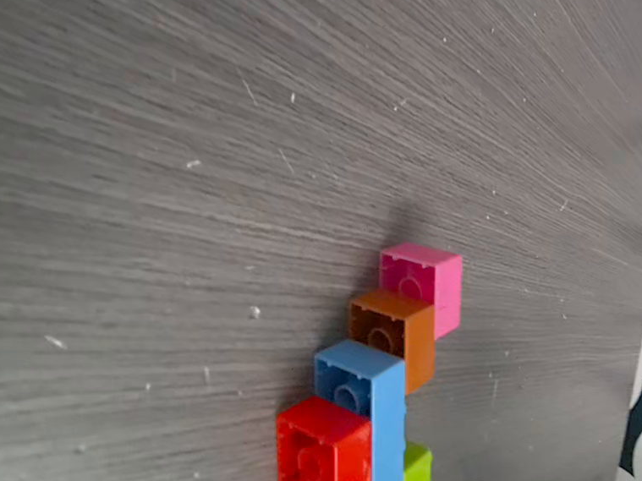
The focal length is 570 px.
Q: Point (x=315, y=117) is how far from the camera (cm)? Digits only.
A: 21.3
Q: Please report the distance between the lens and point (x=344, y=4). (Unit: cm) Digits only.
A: 21.4
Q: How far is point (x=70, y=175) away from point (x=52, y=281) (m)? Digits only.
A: 0.025
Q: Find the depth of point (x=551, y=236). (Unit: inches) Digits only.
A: 15.1
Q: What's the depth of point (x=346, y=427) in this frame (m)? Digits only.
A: 0.211
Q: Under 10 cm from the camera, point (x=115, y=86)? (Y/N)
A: N
